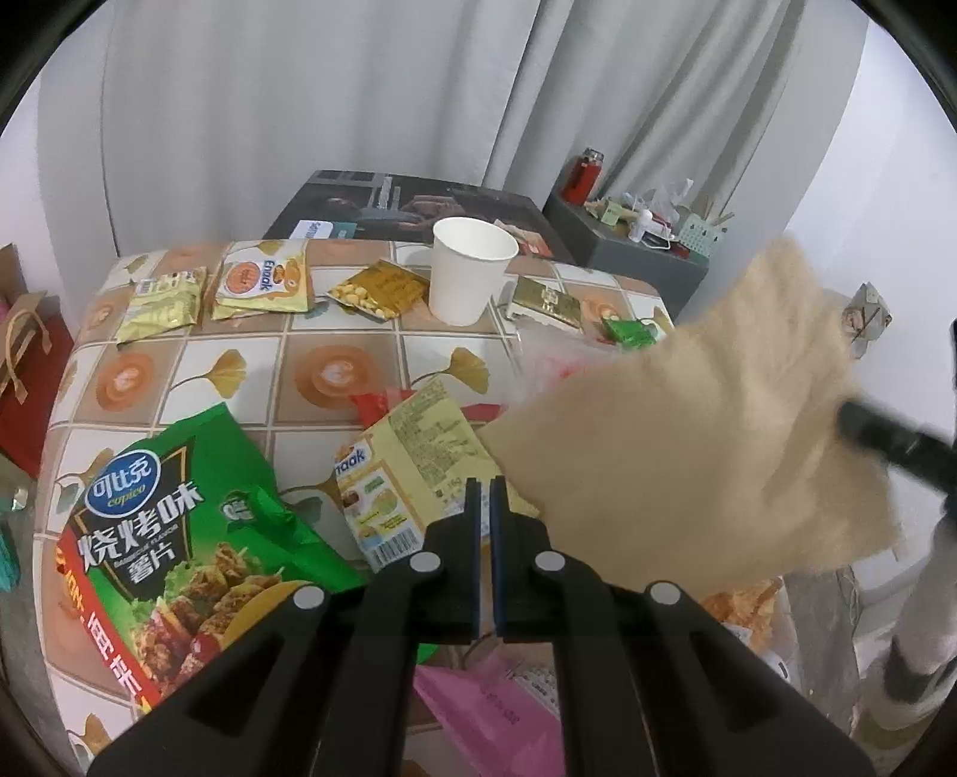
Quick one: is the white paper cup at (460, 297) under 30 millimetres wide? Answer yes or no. no
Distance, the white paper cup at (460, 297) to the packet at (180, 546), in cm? 27.2 centimetres
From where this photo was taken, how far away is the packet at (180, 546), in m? 0.109 metres
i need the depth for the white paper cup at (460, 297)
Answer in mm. 307 millimetres
